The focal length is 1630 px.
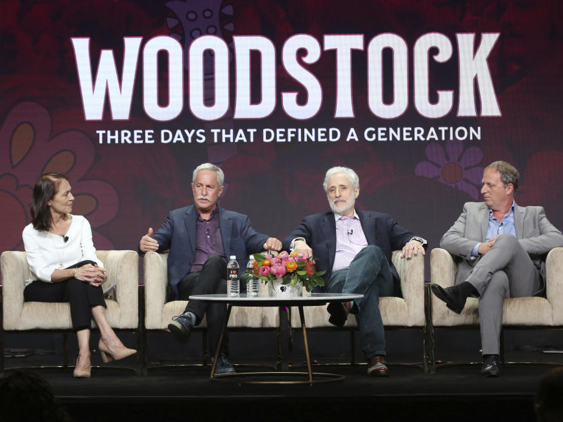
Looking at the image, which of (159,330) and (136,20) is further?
(136,20)

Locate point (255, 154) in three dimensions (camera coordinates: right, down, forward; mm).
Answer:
(-177, -390, 11281)

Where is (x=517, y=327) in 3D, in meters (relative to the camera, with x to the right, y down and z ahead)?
(1.21, 0.59, 8.34)

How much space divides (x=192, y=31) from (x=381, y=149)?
155 cm

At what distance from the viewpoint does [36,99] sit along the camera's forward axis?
448 inches

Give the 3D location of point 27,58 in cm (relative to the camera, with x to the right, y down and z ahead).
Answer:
(-177, -106, 1139)

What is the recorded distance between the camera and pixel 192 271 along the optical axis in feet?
30.1

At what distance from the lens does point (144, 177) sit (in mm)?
11302

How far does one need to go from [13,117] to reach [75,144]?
1.60ft

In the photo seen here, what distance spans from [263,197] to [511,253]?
10.4 ft

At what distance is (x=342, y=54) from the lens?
446 inches

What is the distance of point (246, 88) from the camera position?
11312 millimetres

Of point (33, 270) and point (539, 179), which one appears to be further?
point (539, 179)

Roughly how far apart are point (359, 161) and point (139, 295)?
3005 mm

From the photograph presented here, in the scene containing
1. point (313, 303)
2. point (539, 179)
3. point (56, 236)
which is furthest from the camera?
point (539, 179)

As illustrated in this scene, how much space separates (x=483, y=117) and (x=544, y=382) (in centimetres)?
835

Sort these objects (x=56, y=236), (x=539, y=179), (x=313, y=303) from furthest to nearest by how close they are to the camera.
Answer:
(x=539, y=179) > (x=56, y=236) > (x=313, y=303)

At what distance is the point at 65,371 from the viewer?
879cm

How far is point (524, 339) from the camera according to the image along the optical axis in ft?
36.6

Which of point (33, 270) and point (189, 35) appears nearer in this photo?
point (33, 270)

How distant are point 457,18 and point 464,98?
0.57 metres

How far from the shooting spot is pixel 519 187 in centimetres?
1113

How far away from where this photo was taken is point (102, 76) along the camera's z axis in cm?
1134
